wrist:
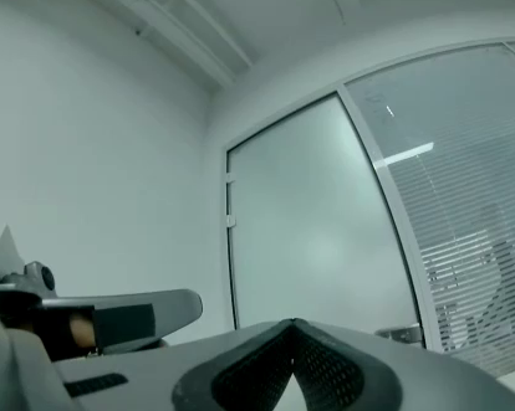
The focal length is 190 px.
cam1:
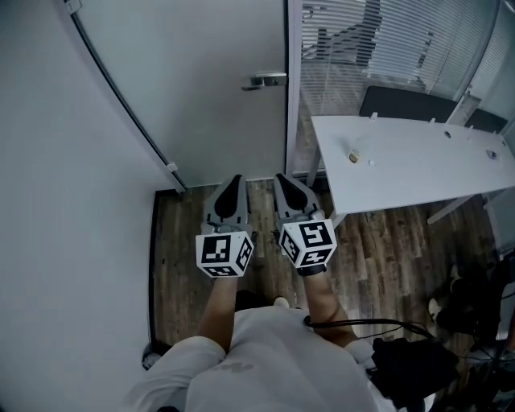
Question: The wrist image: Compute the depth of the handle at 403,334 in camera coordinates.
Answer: 45.3 cm

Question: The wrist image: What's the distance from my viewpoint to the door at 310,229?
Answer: 84.5 cm

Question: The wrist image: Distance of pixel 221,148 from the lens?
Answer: 150.0 cm

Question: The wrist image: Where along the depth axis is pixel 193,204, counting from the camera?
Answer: 137.4 cm

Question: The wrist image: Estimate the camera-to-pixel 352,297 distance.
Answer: 62.8 cm

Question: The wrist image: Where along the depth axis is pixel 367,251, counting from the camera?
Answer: 65.3 cm

